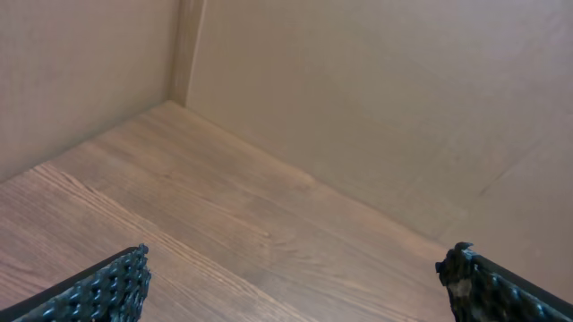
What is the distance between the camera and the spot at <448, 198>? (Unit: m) That's 0.727 m.
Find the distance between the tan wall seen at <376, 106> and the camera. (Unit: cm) Maybe 68.5 cm.
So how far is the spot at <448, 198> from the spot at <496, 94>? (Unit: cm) Best guess: 27.0 cm.
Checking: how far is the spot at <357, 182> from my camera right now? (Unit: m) Estimated at 0.796 m.
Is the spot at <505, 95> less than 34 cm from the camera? no
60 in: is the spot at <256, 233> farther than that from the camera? no
